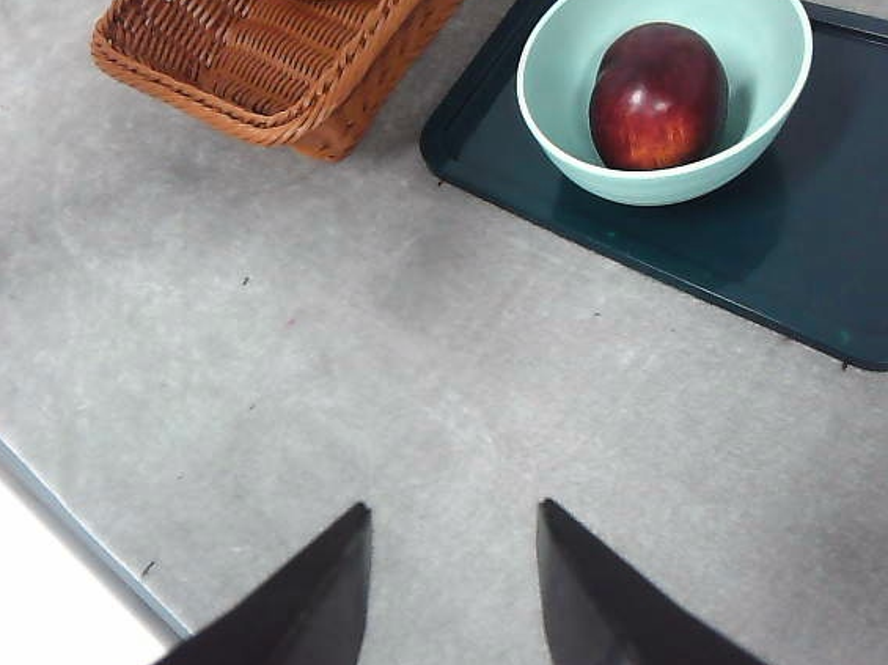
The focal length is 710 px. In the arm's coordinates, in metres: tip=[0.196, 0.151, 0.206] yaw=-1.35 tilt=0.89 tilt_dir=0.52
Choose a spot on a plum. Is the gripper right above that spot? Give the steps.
Plum: at (659, 96)
Spot straight below the gripper: (605, 632)
Offset right in the image ≈ 0.050 m
Offset up in the image ≈ 0.199 m
Image right, in the arm's axes = (cos(yaw), sin(yaw)) = (cos(-1.35), sin(-1.35)) = (0.219, -0.976)
Image up, in the arm's axes = (-sin(yaw), cos(yaw)) = (0.976, 0.219)
Move = offset right * image right + offset up * image up = 0.050 * (0.219, -0.976) + 0.199 * (0.976, 0.219) = (0.205, -0.005) m
New position = tip + move = (0.196, 0.151) + (0.205, -0.005) = (0.401, 0.146) m
Length of the move = sqrt(0.205^2 + (-0.005)^2) = 0.205 m
Lined up (within 0.02 m)? 0.205 >= 0.02, so no
